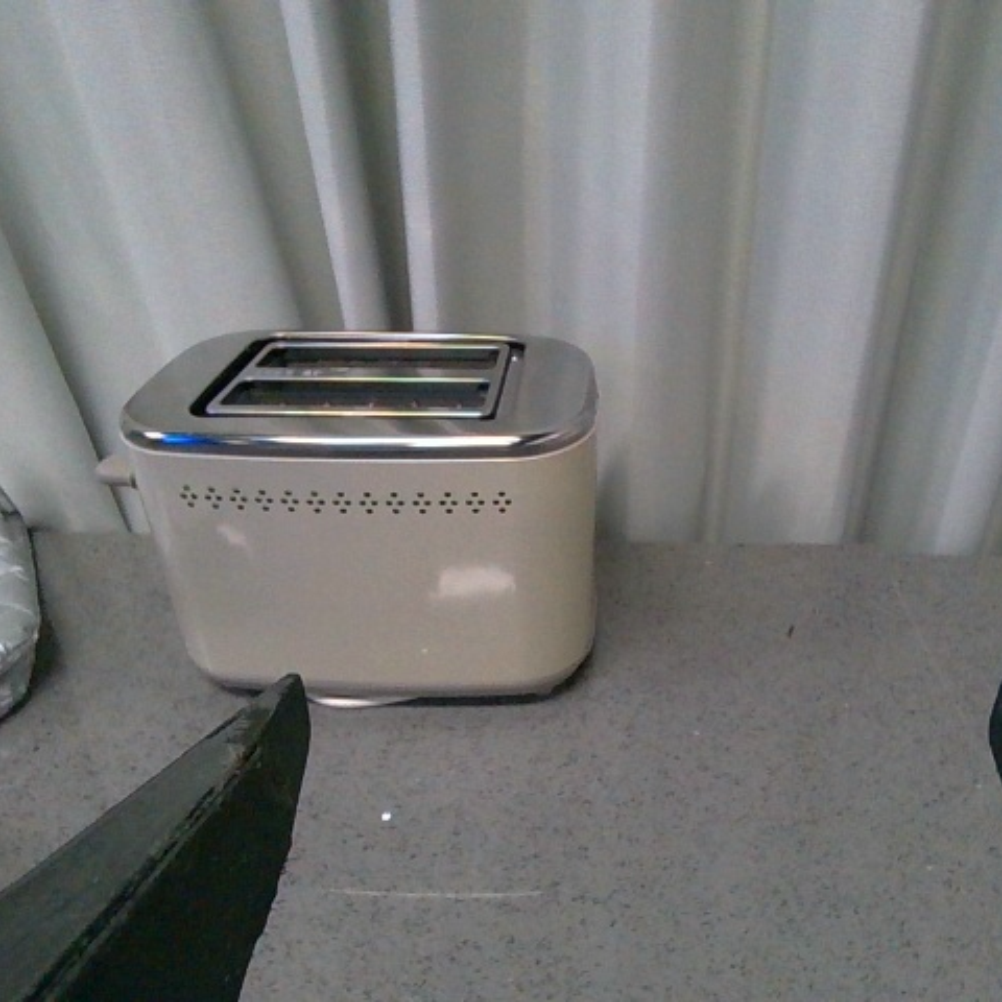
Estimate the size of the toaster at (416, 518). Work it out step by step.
Actual size ≈ 23.6 cm
Opposite edges: (149, 518), (593, 518)
Size in the image = 593 - 149 = 444 px
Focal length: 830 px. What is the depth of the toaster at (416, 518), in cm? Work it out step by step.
Depth = focal length × actual size / size in the image = 830 × 23.6 / 444 = 44.1 cm
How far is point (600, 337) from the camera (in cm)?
60.3
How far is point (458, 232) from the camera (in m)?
0.570
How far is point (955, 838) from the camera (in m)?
0.414
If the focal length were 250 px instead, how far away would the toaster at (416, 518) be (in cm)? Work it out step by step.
Depth = focal length × actual size / size in the image = 250 × 23.6 / 444 = 13.3 cm
